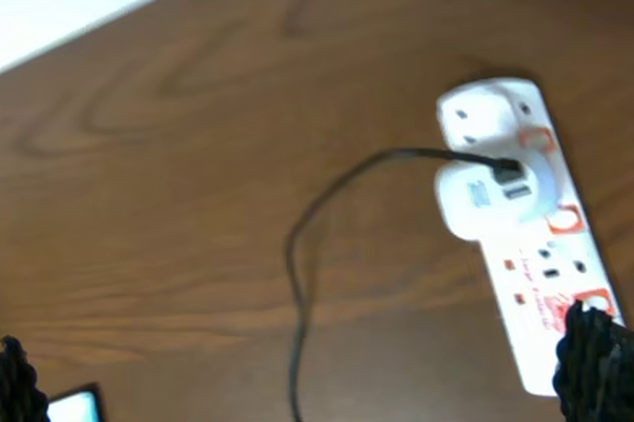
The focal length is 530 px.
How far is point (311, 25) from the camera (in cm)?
45.7
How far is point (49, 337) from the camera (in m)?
0.518
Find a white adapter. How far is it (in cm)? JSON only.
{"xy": [518, 212], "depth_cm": 31.1}
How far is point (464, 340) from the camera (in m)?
0.364
